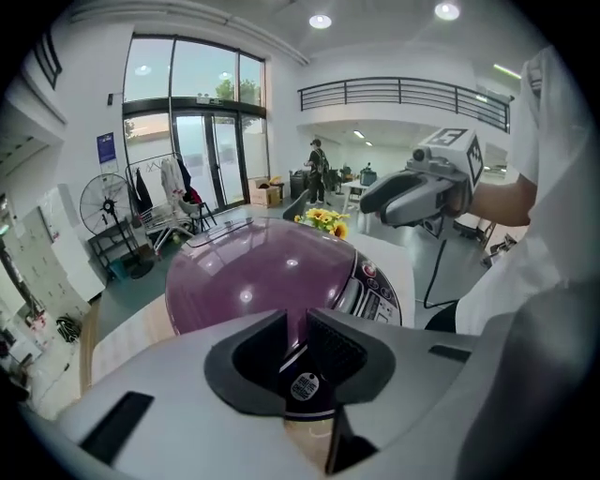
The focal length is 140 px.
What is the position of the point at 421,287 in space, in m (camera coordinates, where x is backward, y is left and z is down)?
(-1.341, -1.534, 0.572)

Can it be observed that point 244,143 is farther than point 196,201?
Yes

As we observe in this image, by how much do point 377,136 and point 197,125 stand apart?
580.9 centimetres

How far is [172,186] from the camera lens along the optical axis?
6.044 feet

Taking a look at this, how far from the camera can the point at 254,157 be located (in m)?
3.591

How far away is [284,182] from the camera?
4.466 meters

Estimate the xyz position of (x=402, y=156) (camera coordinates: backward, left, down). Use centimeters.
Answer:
(-424.5, -417.5, -330.2)

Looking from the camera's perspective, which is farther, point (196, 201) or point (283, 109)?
point (283, 109)

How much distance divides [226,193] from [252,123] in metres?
2.101

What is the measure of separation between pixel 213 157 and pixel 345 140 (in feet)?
17.532

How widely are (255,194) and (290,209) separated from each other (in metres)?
2.883

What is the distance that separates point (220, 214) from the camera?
3.294 metres

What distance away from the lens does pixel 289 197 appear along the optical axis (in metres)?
4.404

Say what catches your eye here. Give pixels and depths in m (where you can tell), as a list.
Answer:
- control panel (375, 298): 0.137 m
- glossy dome (262, 272)

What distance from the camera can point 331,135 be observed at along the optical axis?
5.081 meters

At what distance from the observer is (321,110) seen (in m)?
3.464

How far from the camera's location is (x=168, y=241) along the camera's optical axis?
2.107 m

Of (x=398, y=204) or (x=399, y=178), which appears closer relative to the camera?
(x=398, y=204)
